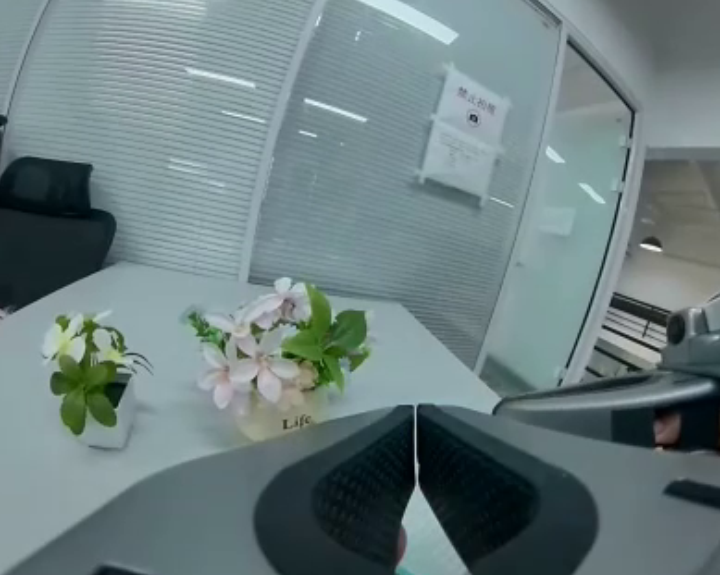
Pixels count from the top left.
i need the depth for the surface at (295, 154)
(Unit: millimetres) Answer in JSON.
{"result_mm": 872}
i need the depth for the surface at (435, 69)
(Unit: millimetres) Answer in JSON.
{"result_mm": 868}
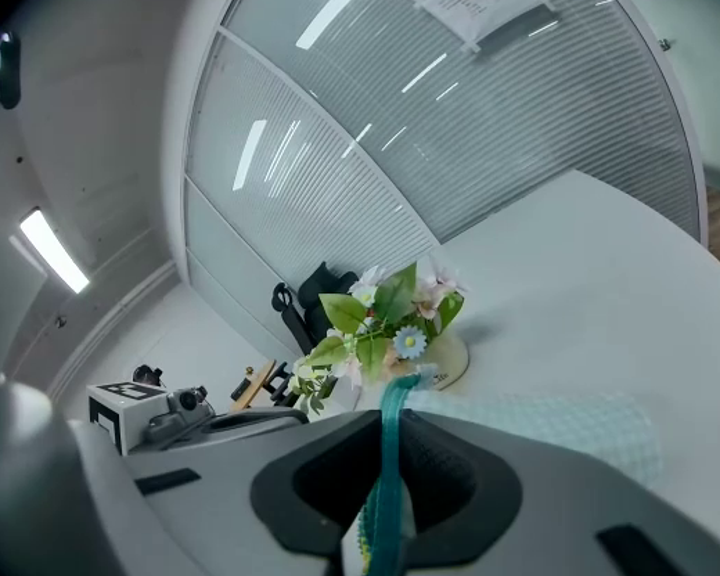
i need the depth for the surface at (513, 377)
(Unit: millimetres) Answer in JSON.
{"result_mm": 198}
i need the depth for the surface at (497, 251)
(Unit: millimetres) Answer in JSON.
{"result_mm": 443}
